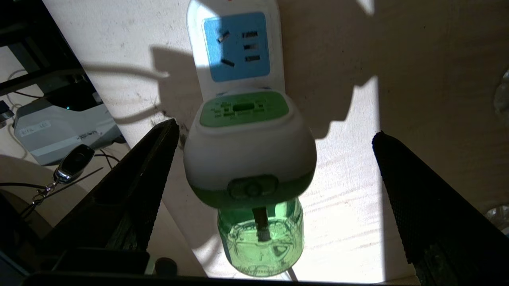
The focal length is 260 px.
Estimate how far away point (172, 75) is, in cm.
18.7
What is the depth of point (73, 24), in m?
0.168
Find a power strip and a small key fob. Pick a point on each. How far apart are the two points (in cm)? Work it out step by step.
Power strip: pixel (234, 27), depth ≈ 15.3 cm
Small key fob: pixel (74, 162), depth ≈ 36.6 cm
Difference across the image ≈ 26.3 cm
Depth difference = 36.6 − 15.3 = 21.3 cm
Distance = √(difference across the image² + depth difference²) = √(26.3² + 21.3²) = 33.8 cm
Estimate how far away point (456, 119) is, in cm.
21.2
